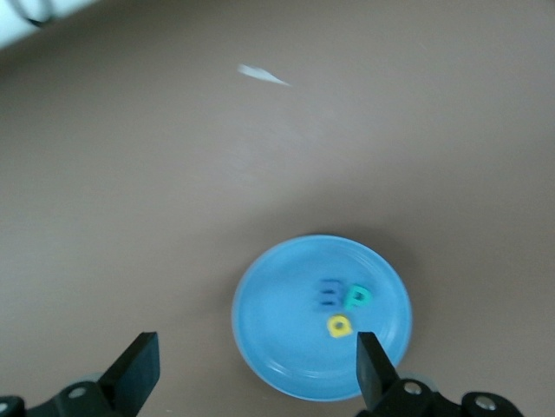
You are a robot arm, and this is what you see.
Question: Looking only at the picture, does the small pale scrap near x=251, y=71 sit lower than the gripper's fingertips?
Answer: no

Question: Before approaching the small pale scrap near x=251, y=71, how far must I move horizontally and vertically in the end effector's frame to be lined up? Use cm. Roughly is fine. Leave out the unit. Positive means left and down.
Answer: (2, -20)

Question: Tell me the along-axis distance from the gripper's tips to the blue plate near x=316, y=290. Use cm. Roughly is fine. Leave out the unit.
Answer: 22

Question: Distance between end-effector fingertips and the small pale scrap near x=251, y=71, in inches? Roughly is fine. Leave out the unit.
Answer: 12

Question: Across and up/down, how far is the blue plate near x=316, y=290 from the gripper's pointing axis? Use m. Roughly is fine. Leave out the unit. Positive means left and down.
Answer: (-0.05, 0.05)

